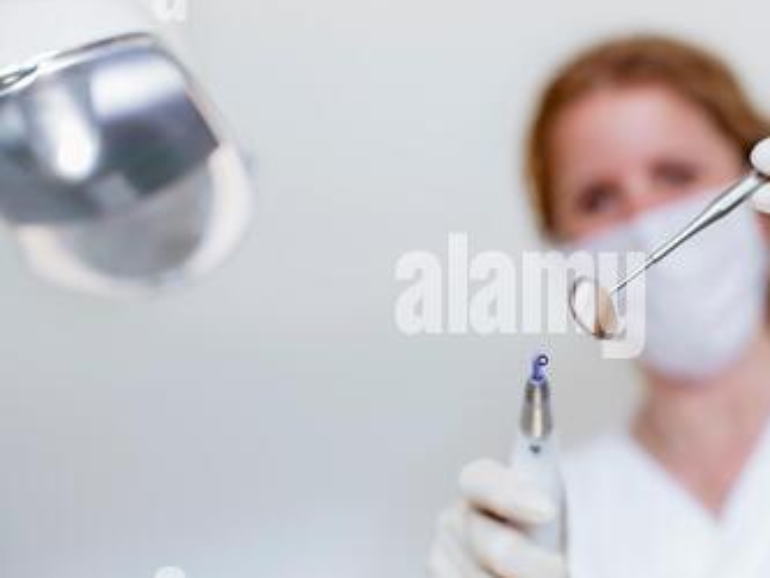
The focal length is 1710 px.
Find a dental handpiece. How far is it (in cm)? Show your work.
Location: (539, 454)
Edge pixels: (535, 357), (551, 549)
Size in pixels = sqrt((551 - 535)**2 + (549 - 357)**2) = 193 px
Real size ~ 10.6 cm
Distance = focal length * real size / size in pixels = 1710 * 10.6 / 193 = 93.9 cm
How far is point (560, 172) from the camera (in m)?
1.111
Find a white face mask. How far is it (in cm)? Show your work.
Location: (697, 285)
Edge pixels: (683, 199), (713, 373)
Size in pixels = sqrt((713 - 683)**2 + (373 - 199)**2) = 177 px
Real size ~ 11.0 cm
Distance = focal length * real size / size in pixels = 1710 * 11.0 / 177 = 106.3 cm
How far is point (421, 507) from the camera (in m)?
1.101
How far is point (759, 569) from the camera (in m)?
1.059
